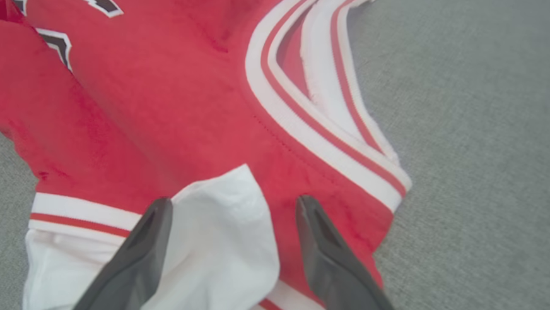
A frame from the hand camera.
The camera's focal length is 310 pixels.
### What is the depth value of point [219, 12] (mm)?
about 158 mm

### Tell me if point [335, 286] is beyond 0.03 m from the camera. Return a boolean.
true

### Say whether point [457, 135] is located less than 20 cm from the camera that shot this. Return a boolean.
true

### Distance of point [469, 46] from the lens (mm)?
about 184 mm

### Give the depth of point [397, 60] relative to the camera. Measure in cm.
about 17.8 cm

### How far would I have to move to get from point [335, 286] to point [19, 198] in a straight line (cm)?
about 17.0 cm

